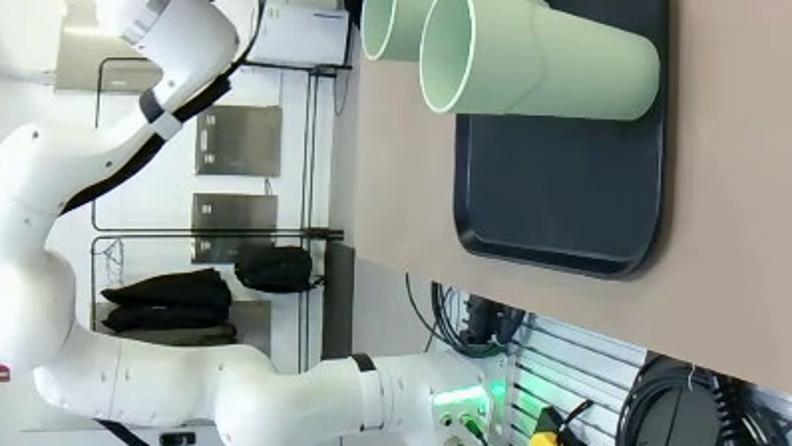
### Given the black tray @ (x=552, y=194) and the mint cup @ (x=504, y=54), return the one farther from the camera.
black tray

